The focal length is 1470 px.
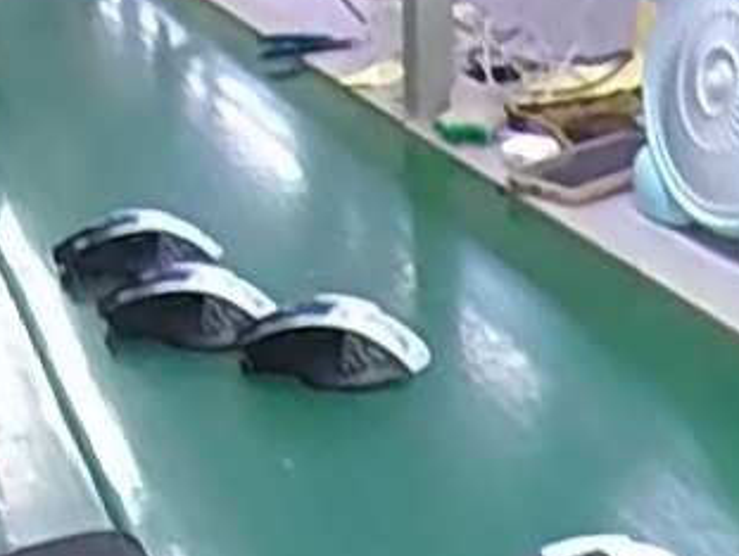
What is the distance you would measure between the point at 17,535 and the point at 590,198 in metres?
0.621

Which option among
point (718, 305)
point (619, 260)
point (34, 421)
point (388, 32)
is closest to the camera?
point (34, 421)

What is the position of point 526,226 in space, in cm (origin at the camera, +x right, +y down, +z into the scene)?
(13.2, -4.3, 123.7)

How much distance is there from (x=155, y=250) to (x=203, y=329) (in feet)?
0.488

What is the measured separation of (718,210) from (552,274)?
20.1cm

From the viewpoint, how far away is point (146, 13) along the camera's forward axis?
254.0 centimetres

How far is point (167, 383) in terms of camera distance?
94.9cm

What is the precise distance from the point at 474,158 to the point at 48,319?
45.0 cm

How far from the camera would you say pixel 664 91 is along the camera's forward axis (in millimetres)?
1114

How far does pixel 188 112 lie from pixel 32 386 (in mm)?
1685

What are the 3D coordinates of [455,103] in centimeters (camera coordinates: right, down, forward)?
(8.3, -16.9, 141.7)

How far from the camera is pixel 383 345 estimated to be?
907 mm

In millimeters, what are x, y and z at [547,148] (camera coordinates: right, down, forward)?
(161, -117, 1321)

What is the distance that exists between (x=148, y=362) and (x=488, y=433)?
0.223 meters

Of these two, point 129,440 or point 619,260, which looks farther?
point 619,260

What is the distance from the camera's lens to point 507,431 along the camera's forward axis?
3.130ft

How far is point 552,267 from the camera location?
123.1cm

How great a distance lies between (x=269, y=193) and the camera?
8.806 ft

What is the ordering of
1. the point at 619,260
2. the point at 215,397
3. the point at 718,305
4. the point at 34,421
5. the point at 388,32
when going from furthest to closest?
1. the point at 388,32
2. the point at 619,260
3. the point at 718,305
4. the point at 215,397
5. the point at 34,421

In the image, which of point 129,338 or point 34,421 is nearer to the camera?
point 34,421

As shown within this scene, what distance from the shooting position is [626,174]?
3.968 feet

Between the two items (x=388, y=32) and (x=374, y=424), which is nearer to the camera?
(x=374, y=424)

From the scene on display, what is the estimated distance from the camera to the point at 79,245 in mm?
1096
